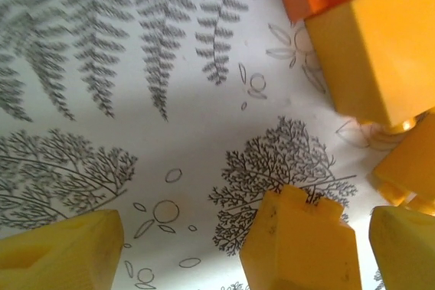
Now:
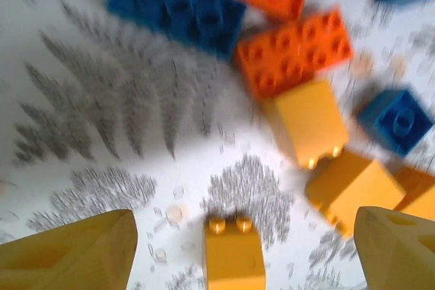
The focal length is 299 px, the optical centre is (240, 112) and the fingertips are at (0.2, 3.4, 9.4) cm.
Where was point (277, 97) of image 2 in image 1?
out of view
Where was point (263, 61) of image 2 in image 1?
out of view
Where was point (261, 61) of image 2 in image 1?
out of view
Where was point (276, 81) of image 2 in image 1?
out of view
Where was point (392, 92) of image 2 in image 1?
out of view
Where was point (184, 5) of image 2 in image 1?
out of view
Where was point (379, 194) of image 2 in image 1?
out of view
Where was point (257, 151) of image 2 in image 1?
[301, 112]
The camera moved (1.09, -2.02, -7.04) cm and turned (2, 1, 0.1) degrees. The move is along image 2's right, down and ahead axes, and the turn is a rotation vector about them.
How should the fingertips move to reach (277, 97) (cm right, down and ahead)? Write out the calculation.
Same point in image 1: out of view, so can't triangulate
Depth by eye ≈ 15.2 cm
Right of the camera = (x - centre x) × depth / focal length = (277 - 240) × 15.2 / 299 = 1.9 cm
Down from the camera = (y - centre y) × depth / focal length = (97 - 112) × 15.2 / 299 = -0.8 cm
From the fingertips = (right, down, depth) - fingertips = (1.9, -0.8, 15.2) - (0.2, 3.4, 9.4) = (1.7, -4.2, 5.8) cm
If I closed now, would that point be between the fingertips? no
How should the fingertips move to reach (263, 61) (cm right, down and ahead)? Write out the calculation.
Same point in image 1: out of view, so can't triangulate
Depth by eye ≈ 16.0 cm
Right of the camera = (x - centre x) × depth / focal length = (263 - 240) × 16.0 / 299 = 1.2 cm
Down from the camera = (y - centre y) × depth / focal length = (61 - 112) × 16.0 / 299 = -2.7 cm
From the fingertips = (right, down, depth) - fingertips = (1.2, -2.7, 16.0) - (0.2, 3.4, 9.4) = (1.0, -6.1, 6.6) cm
If I closed now, would that point be between the fingertips? no
